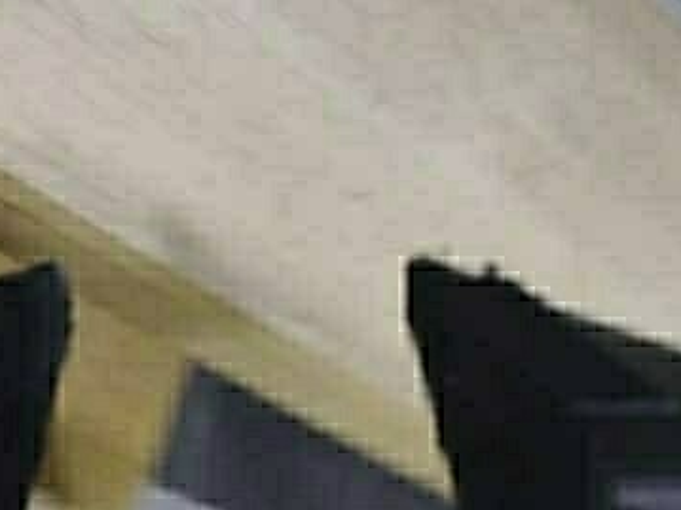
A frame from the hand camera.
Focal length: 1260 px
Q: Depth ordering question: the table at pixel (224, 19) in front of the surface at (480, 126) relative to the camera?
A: yes
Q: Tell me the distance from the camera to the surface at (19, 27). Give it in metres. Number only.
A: 0.611
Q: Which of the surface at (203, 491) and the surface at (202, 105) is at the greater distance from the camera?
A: surface at (203, 491)
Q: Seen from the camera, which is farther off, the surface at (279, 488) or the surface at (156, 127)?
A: surface at (279, 488)
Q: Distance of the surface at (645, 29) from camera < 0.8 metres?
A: no
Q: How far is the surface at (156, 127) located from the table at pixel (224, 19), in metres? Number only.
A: 0.094
